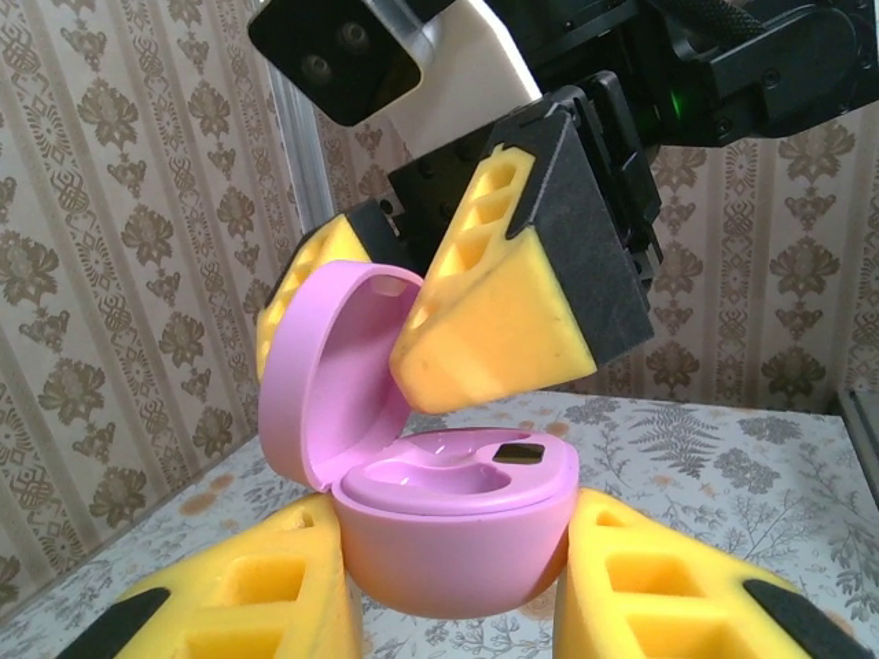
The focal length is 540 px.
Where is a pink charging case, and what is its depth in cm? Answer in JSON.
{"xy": [453, 515], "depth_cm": 7.4}
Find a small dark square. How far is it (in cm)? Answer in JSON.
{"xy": [511, 453], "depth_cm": 9.6}
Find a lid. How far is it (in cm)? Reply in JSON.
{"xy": [334, 405], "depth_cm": 11.1}
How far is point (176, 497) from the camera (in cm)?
63.0
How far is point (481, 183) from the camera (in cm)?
12.5
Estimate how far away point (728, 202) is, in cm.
62.7
